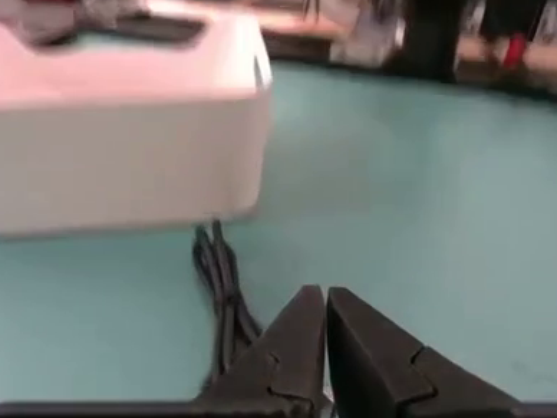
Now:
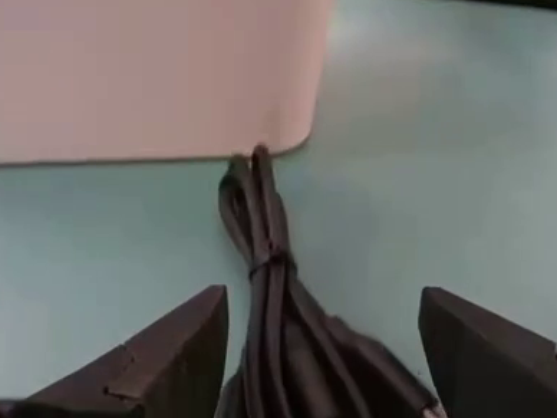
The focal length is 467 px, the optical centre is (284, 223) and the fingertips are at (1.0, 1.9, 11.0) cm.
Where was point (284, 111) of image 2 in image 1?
[236, 188]
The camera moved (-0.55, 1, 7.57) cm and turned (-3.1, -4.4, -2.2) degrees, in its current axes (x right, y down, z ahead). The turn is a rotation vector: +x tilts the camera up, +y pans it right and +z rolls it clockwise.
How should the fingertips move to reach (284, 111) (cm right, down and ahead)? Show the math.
Match in image 1: (236, 188)
Lens distortion: small
Corrected for the turn = (236, 188) rotated by (3.1, 4.4, 2.2) degrees = (274, 162)
Parallax in y = 162 - 111 = 51 px
Pixels from centre = 162 - 223 = -61 px
Depth = (focal length · move down - pixels from centre · move ahead) / parallax = (467 · 1 - (-61) · 7.57) / 51 = (467 - (-461.77)) / 51 = 928.77 / 51 = 18.2 cm
Right of the camera = (x - centre x) · depth / focal length = (284 - 284) · 18.2 / 467 = 0.0 cm
Down from the camera = (y - centre y) · depth / focal length = (111 - 223) · 18.2 / 467 = -4.4 cm
Offset = (right, down, depth) - fingertips = (0.0, -4.4, 18.2) - (1.0, 1.9, 11.0) = (-1.0, -6.3, 7.2) cm
Is that point where the fingertips would close? no
